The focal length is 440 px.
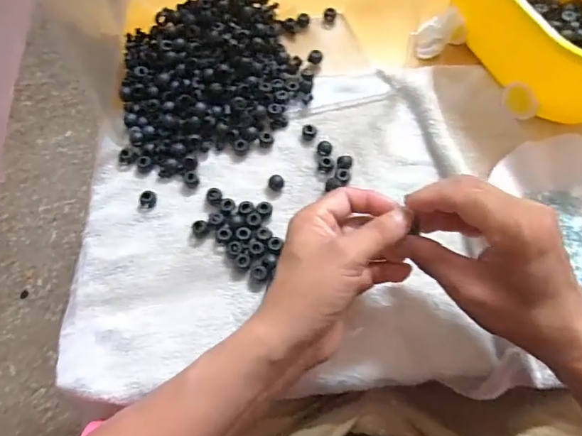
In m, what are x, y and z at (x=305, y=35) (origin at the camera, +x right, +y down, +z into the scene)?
(0.016, -0.214, 0.504)

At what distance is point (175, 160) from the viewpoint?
16.55 inches

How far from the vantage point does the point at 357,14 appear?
49.8cm

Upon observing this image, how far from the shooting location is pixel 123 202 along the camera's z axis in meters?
0.410

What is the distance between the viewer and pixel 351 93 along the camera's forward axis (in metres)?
0.456

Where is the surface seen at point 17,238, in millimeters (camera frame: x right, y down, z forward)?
(-575, 40, 921)

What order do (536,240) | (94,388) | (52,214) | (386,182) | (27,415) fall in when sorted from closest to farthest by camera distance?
(536,240), (94,388), (386,182), (27,415), (52,214)

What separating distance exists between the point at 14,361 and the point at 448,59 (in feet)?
2.958

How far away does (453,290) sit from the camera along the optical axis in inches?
11.57

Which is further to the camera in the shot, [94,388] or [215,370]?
[94,388]

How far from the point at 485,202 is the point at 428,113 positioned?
190mm

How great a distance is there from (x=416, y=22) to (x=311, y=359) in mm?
387

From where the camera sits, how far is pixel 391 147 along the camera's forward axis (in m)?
0.440

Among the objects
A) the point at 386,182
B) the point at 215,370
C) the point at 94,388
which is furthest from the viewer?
the point at 386,182

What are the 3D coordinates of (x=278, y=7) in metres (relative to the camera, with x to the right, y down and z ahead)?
(-0.015, -0.243, 0.492)

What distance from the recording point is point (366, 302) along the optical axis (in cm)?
38.1

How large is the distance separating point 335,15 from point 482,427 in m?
0.439

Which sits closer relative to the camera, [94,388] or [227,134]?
[94,388]

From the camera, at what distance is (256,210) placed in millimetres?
401

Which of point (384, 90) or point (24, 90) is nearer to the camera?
point (384, 90)

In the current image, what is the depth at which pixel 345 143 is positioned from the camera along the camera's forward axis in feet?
1.435

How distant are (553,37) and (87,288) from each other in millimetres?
444

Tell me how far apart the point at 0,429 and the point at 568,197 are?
0.932 metres
